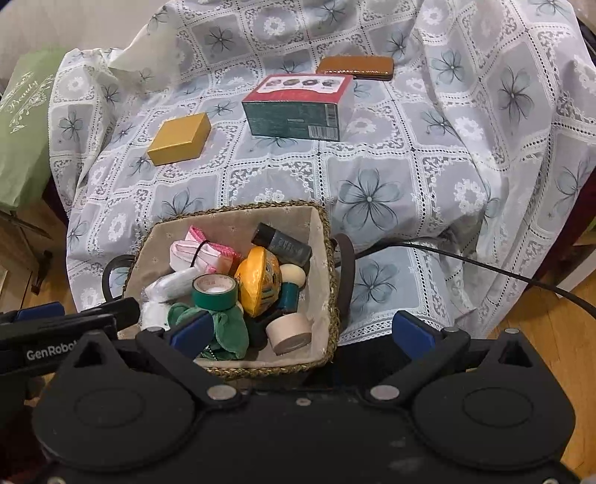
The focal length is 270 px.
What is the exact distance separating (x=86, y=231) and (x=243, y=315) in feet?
1.101

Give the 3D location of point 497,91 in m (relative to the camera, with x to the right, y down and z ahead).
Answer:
(0.242, -0.192, 0.248)

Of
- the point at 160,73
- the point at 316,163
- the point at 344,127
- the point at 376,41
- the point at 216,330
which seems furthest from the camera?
the point at 160,73

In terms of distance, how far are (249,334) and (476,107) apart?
437 millimetres

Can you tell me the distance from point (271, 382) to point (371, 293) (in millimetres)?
141

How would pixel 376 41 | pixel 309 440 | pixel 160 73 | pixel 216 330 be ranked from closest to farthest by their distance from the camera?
pixel 309 440 → pixel 216 330 → pixel 376 41 → pixel 160 73

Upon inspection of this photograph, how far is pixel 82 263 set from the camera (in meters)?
0.372

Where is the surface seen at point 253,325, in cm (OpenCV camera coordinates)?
(-5.5, 8.9, 29.1)

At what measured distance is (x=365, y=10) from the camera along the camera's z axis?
0.402m

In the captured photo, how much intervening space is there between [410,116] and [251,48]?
1.269ft

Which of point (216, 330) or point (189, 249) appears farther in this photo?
point (189, 249)

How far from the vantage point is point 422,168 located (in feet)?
1.013

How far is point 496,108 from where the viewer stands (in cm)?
26.3

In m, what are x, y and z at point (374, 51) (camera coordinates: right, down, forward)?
(0.146, -0.403, 0.467)

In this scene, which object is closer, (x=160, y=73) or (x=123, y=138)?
(x=123, y=138)

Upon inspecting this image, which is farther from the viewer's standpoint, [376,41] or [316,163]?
[376,41]

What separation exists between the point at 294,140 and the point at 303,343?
0.269 metres

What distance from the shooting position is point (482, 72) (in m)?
0.270

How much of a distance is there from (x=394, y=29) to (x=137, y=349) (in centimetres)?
63.4

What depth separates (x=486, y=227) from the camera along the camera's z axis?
298 mm

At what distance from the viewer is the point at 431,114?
0.358m

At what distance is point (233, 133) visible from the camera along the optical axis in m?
0.414

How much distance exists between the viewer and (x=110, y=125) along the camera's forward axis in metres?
0.525
